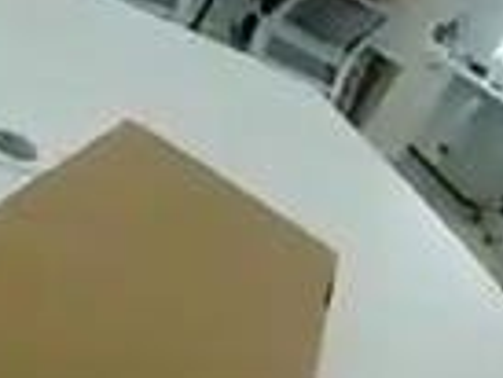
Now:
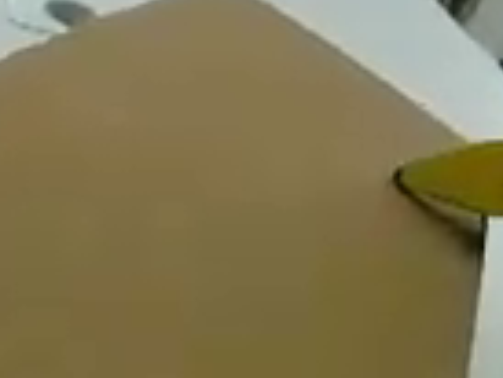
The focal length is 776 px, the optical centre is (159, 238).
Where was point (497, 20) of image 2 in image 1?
[404, 107]
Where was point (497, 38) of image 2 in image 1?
[404, 125]
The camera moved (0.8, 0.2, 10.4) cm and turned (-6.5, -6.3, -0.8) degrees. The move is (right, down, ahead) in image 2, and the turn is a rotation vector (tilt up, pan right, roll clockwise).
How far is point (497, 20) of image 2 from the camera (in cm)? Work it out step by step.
In image 1: (404, 107)
Lens distortion: too large to triangulate
Depth by eye ≈ 348.1 cm
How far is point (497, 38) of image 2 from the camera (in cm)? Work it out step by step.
In image 1: (404, 125)
Lens distortion: too large to triangulate
Depth by eye ≈ 360.1 cm
